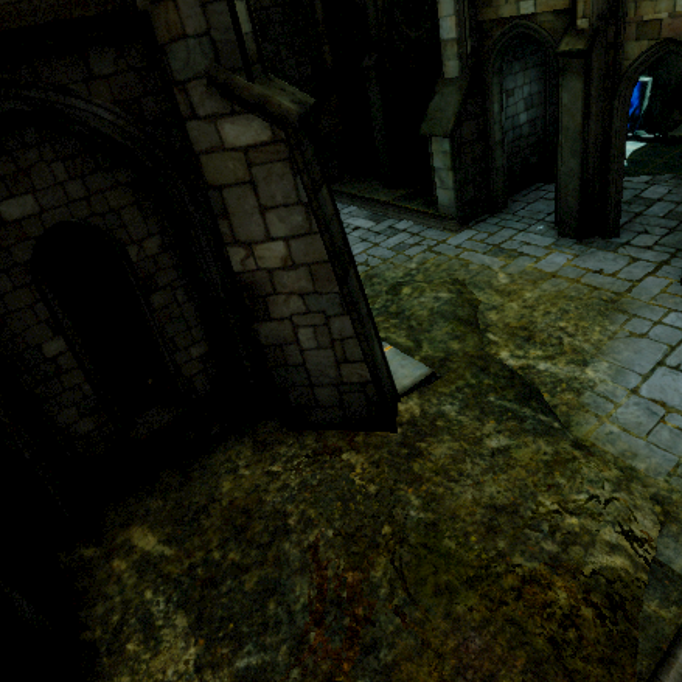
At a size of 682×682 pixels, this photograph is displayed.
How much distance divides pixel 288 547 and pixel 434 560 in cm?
155

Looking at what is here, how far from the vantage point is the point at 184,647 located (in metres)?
5.05

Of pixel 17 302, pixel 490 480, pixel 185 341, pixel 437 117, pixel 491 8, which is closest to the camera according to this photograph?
pixel 17 302

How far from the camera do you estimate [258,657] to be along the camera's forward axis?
484 centimetres

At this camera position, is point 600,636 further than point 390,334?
No

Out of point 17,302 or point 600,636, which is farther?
point 17,302

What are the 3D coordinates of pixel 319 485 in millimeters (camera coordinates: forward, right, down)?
(6301, -262, 1709)

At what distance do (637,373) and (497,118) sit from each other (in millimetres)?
7169

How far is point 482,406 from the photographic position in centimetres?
721

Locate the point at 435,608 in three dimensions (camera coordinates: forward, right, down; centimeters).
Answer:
(492, 88, 243)

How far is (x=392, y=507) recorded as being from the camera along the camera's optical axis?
590 centimetres

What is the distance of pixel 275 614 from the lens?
5.13 m

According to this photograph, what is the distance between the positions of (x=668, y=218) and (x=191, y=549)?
37.4 ft

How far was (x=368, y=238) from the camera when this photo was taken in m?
13.0

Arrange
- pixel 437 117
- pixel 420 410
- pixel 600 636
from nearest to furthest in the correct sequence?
pixel 600 636
pixel 420 410
pixel 437 117

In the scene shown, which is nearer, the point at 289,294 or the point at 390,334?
the point at 289,294

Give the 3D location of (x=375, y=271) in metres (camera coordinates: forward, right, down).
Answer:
(11.41, 0.80, -1.67)

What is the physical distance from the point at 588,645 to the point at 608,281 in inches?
260

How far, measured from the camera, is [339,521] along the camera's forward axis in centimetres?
585

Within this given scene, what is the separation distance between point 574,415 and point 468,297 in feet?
11.1

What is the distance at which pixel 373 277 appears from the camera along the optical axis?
11176 millimetres

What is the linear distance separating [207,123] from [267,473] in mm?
4264

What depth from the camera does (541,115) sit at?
508 inches
